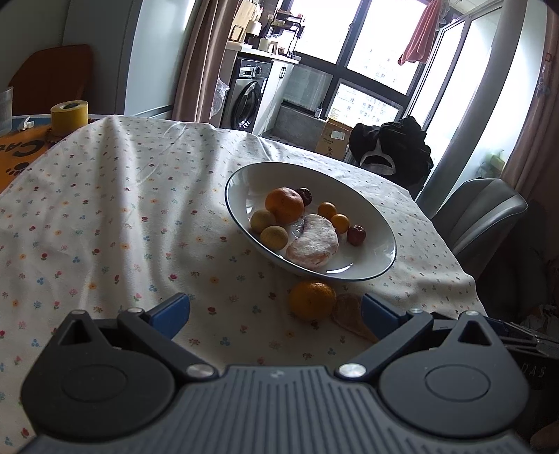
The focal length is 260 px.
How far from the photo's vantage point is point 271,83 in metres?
2.07

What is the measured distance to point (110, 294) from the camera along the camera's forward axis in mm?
174

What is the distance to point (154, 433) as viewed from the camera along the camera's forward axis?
36 millimetres

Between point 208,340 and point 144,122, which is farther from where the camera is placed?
point 144,122

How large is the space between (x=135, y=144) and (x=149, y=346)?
40.1 cm

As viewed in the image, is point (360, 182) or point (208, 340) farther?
point (360, 182)

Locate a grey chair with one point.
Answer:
(486,217)

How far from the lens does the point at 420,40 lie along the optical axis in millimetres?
1368

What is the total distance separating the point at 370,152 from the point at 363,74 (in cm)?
175.3

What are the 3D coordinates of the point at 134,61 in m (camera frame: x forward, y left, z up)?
(0.685, 0.512, 0.622)

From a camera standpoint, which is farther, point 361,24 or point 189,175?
point 361,24

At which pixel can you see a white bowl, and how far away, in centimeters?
[370,269], 25.8 centimeters

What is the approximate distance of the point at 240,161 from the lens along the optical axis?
1.354 feet

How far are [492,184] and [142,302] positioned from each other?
54.29 inches

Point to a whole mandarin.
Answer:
(311, 300)

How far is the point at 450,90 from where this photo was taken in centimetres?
135.0

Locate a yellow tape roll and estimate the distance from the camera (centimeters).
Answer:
(69,114), 31.8 centimeters

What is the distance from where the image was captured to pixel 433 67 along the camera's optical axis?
5.724 feet

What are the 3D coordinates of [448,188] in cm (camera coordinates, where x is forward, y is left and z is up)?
(113.6, -90.8, 23.3)

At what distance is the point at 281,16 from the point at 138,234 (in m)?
2.98

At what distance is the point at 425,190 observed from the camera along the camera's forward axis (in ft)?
4.08
